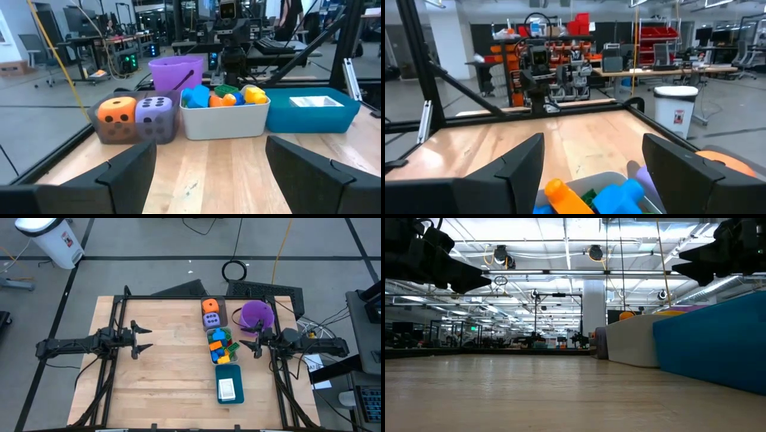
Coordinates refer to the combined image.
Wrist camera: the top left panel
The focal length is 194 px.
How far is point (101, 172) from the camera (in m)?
0.065
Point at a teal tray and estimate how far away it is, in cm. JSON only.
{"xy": [310, 119], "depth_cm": 41.1}
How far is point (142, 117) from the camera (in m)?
0.408
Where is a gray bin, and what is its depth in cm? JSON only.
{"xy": [223, 121], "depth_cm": 40.8}
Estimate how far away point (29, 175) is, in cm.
34.5
